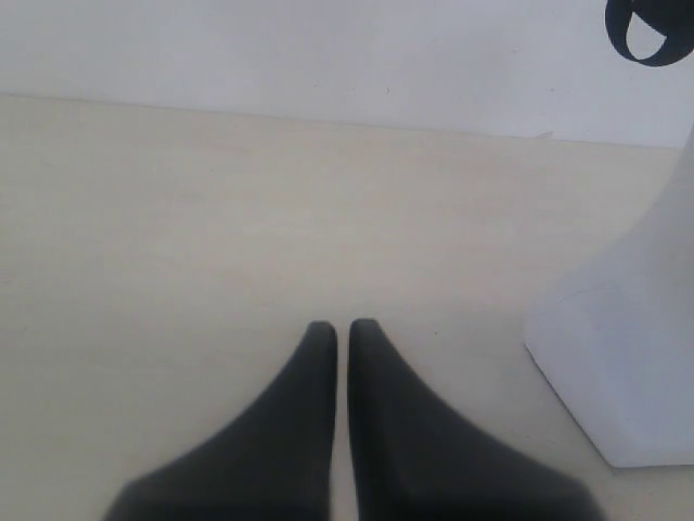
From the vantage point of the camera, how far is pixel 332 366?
0.098m

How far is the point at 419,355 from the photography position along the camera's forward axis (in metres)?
0.302

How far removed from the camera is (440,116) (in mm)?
645

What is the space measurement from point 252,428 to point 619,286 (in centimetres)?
25.7

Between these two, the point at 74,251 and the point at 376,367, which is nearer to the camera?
the point at 376,367

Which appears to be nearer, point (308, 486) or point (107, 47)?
point (308, 486)

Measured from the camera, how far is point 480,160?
563mm

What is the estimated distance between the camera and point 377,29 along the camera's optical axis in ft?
1.917

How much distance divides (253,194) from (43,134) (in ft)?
0.687

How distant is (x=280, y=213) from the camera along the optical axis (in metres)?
0.416

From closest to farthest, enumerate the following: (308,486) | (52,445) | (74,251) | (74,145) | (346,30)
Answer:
1. (308,486)
2. (52,445)
3. (74,251)
4. (74,145)
5. (346,30)

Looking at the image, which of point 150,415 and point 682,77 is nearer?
point 150,415

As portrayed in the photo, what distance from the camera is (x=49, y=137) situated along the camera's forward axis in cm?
48.0

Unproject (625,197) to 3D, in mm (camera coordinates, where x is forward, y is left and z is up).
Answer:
(527, -274, 39)

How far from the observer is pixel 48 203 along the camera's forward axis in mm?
388

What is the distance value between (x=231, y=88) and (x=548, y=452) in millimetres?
494

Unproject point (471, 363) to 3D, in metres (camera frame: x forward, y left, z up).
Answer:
(0.302, -0.071, -0.071)

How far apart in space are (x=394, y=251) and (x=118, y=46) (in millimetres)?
391

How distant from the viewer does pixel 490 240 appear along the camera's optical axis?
42.1 centimetres

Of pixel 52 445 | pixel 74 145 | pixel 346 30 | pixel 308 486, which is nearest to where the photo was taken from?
pixel 308 486

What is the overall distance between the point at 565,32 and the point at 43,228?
0.558 metres

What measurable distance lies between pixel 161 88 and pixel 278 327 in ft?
1.307

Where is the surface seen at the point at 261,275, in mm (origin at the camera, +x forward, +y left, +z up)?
(347, 54, -25)
